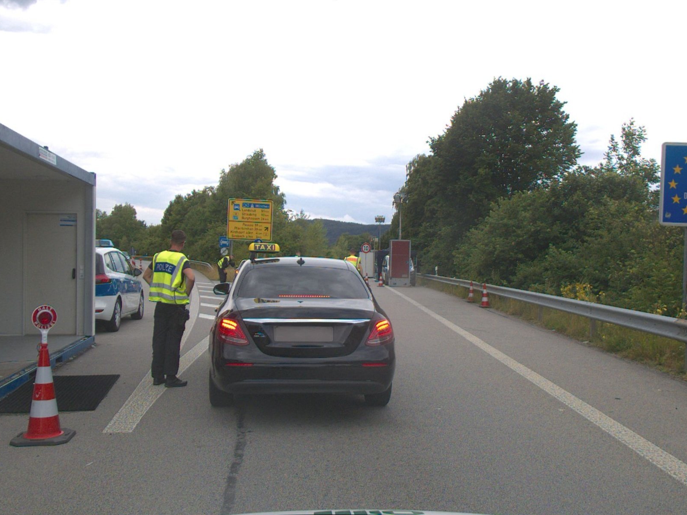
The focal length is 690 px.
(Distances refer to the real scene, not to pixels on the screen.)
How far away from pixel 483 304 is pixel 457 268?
13742 mm

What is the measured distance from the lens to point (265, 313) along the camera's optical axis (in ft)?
20.1

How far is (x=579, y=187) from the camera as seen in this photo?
2404 cm

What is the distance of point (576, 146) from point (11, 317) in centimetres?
3647

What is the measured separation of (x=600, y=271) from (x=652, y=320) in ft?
27.2

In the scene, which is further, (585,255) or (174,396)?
(585,255)

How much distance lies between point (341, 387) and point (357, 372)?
194 millimetres

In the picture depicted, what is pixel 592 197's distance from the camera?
79.8ft

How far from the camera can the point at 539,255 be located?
24241 mm

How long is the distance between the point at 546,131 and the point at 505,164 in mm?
4182

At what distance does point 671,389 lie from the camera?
27.9ft

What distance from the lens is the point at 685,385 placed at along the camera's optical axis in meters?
8.75

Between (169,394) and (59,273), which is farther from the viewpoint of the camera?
(59,273)

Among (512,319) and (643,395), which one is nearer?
(643,395)

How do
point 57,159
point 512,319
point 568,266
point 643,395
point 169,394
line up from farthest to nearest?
1. point 568,266
2. point 512,319
3. point 57,159
4. point 643,395
5. point 169,394

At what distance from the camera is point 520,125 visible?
4017cm

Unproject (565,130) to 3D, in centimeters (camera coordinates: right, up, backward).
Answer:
(1390, 761, -4370)

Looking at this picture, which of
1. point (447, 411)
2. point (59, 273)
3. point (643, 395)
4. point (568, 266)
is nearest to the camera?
point (447, 411)

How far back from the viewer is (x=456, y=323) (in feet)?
54.7

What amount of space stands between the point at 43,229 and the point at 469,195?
31414 millimetres

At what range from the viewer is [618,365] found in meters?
10.5

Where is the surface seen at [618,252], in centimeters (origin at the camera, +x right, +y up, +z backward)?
(773, 15, -1959)

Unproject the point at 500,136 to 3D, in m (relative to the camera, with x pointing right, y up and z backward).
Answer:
(9.27, 6.78, -40.92)
